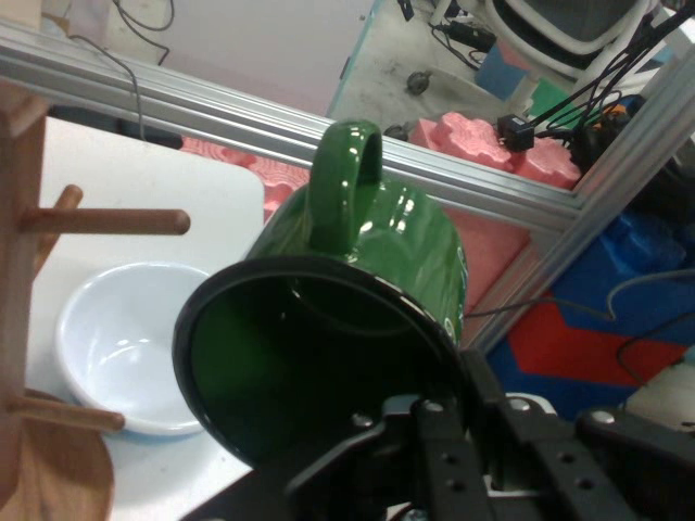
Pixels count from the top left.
Question: camera distance: the point at (597, 201) less than the point at (78, 322)? Return a boolean.
Answer: False

Question: How much larger is the depth of the point at (409, 97) than that of the point at (482, 132), in cm? Reply in plain English.
Answer: 118.9 cm.

Question: From the camera's point of view, which is nearer: the point at (668, 208) or the point at (507, 64)? Reply in plain English.
Answer: Closer: the point at (668, 208)

Question: Along the viewing direction, how far away is the point at (11, 480), in cm? Reply in plain English.
Answer: 40.8 cm.

